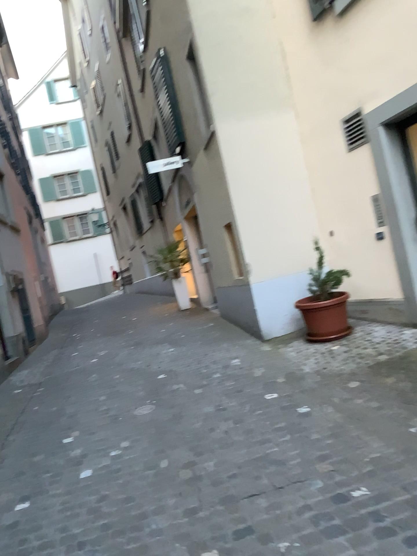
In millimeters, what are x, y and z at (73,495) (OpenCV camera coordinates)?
(-805, 1344, 2783)

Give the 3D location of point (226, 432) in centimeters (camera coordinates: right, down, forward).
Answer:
(13, 112, 324)

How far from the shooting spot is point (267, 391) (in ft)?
12.8

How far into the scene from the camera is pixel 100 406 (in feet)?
14.3

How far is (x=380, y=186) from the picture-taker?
181 inches

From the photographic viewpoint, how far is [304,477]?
2482 mm

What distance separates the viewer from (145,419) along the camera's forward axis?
3.80m

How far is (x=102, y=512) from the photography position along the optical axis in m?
2.53

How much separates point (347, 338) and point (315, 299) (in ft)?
1.72

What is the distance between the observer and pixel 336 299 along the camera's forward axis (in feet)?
16.0

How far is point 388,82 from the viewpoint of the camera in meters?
4.35

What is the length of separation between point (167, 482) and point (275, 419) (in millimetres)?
942

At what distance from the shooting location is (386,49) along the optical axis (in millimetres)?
4340

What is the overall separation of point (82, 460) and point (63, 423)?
0.93 meters

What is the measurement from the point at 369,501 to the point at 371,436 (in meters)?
0.64

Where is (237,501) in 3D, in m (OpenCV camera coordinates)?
(0.15, 1.19, 2.40)

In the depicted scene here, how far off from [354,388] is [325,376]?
16.8 inches
